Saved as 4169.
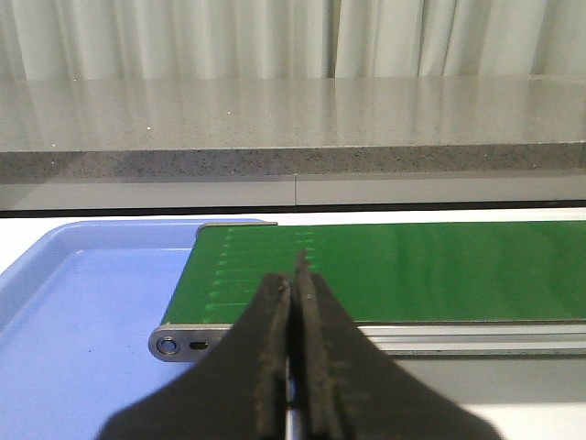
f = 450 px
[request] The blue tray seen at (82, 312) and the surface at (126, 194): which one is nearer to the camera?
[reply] The blue tray seen at (82, 312).
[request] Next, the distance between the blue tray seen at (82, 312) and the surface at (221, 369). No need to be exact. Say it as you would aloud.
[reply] Forty centimetres.
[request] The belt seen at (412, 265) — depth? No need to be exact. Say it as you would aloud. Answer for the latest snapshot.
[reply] Thirty-seven centimetres.
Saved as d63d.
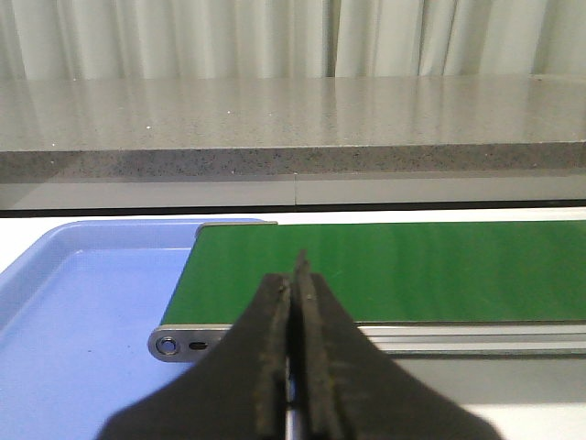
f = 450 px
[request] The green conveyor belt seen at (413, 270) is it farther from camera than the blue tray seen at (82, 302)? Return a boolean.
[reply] False
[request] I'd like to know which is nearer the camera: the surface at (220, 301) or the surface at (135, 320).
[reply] The surface at (220, 301).
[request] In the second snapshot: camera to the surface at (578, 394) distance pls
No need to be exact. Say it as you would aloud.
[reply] Thirty-three centimetres.
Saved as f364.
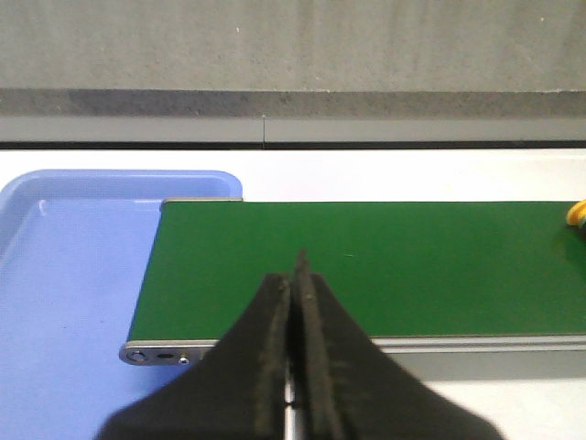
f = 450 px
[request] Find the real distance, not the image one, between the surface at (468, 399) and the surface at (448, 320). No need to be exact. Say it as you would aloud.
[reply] Eight centimetres.
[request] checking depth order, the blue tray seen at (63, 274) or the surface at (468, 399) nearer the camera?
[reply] The surface at (468, 399).
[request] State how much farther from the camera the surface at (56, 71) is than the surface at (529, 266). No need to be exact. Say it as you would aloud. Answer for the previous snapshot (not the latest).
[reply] Sixty-seven centimetres.
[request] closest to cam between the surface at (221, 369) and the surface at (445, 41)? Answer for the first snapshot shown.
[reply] The surface at (221, 369).
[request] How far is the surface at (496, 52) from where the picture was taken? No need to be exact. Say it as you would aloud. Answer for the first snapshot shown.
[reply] One hundred four centimetres.
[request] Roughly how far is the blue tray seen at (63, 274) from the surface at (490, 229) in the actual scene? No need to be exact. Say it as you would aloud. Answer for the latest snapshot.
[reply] Forty-one centimetres.
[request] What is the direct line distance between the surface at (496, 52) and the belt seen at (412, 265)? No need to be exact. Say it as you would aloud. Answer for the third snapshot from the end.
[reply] Eighty-six centimetres.
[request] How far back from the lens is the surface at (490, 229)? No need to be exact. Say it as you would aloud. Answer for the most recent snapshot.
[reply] Forty-two centimetres.
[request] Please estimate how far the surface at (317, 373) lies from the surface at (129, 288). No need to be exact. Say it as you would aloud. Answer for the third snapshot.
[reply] Thirty-nine centimetres.
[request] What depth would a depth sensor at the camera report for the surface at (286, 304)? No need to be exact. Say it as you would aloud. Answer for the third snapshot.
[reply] Ten centimetres.
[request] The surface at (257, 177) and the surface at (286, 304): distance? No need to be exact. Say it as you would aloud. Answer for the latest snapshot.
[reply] Forty-seven centimetres.
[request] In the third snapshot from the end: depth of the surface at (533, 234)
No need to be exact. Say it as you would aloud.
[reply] Forty-one centimetres.
